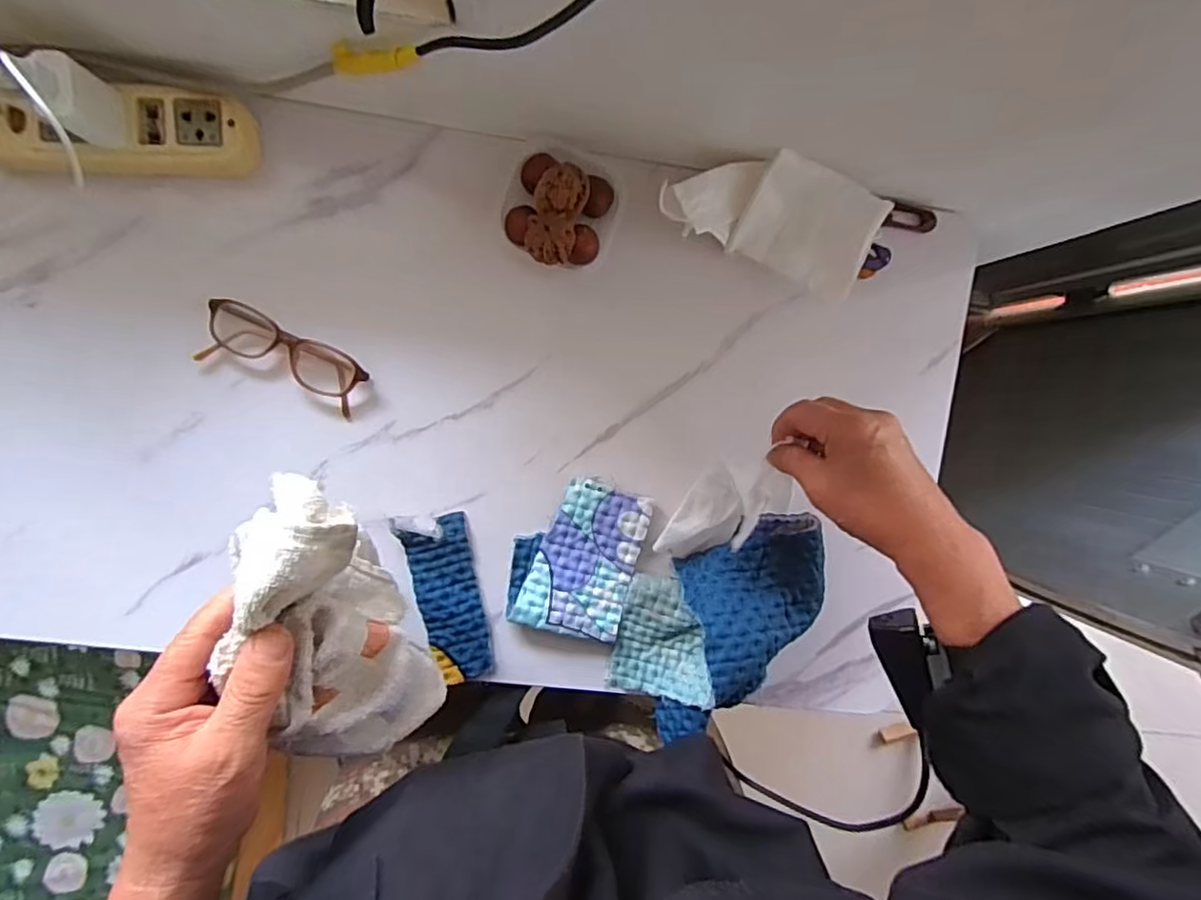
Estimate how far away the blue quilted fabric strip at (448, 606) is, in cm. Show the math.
Opposite edges: (441, 514), (476, 680)
Physical span ≈ 14.1 cm
Span in pixels = √((476 - 441)² + (680 - 514)²) = 170 px
Focal length ≈ 620 px
Distance from the camera = focal length · physical span / span in pixels = 620 · 14.1 / 170 = 51.4 cm
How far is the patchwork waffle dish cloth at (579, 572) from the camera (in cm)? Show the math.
Opposite edges: (601, 482), (555, 634)
Physical span ≈ 13.2 cm
Span in pixels = √((601 - 555)² + (634 - 482)²) = 159 px
Distance from the camera = focal length · physical span / span in pixels = 620 · 13.2 / 159 = 51.5 cm
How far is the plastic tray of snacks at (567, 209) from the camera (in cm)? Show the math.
Opposite edges: (575, 161), (540, 264)
Physical span ≈ 8.3 cm
Span in pixels = √((575 - 540)² + (264 - 161)²) = 109 px
Distance from the camera = focal length · physical span / span in pixels = 620 · 8.3 / 109 = 47.2 cm
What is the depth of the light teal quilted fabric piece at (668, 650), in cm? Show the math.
Opposite edges: (661, 575), (661, 698)
Physical span ≈ 9.9 cm
Span in pixels = 698 - 575 = 123 px
Distance from the camera = focal length · physical span / span in pixels = 620 · 9.9 / 123 = 49.9 cm
